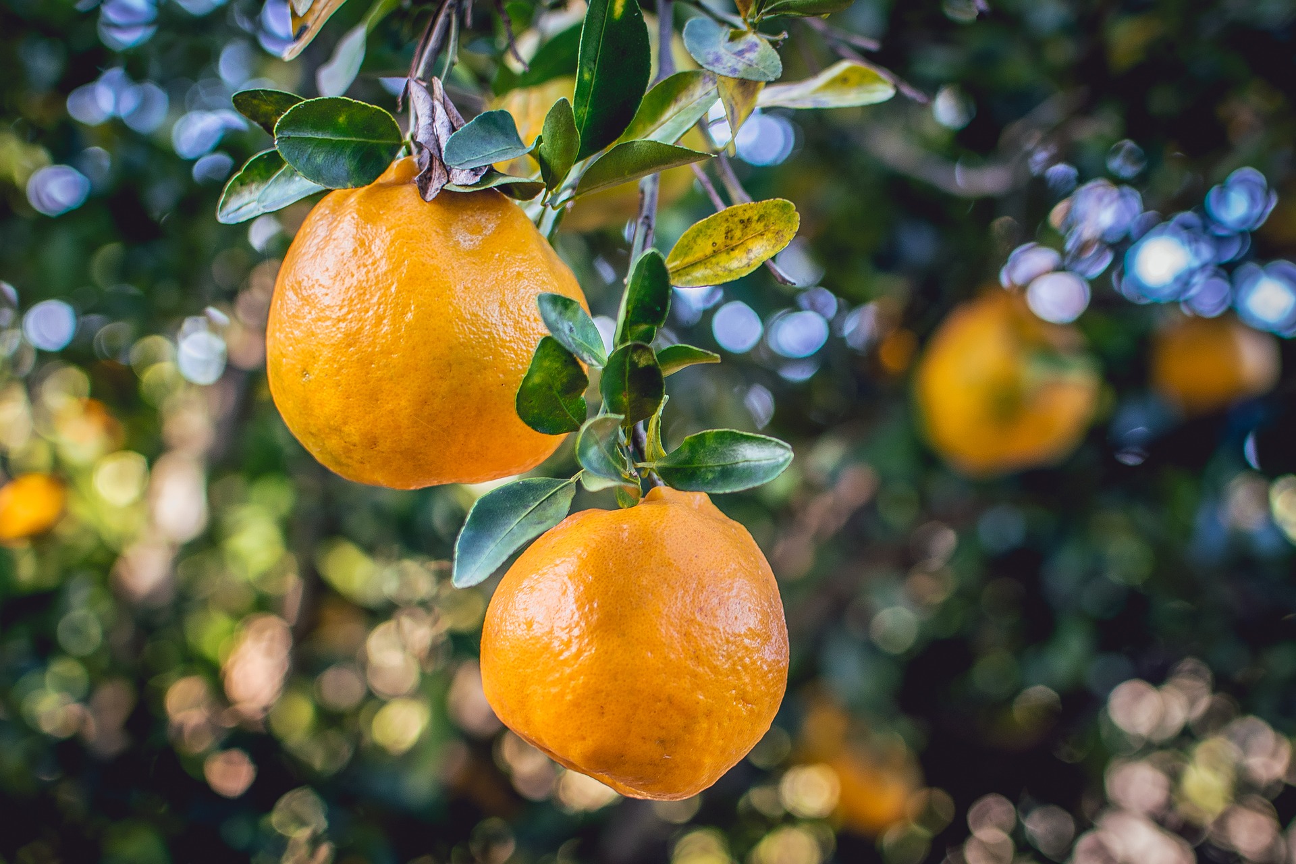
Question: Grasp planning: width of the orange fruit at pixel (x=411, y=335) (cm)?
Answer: Approx. 7.5 cm

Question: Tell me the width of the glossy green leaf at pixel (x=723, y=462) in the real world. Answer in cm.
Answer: Approx. 1.4 cm

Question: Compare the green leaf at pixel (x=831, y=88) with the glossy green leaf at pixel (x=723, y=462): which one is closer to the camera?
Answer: The glossy green leaf

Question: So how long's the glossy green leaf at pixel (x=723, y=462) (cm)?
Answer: Approx. 3.1 cm

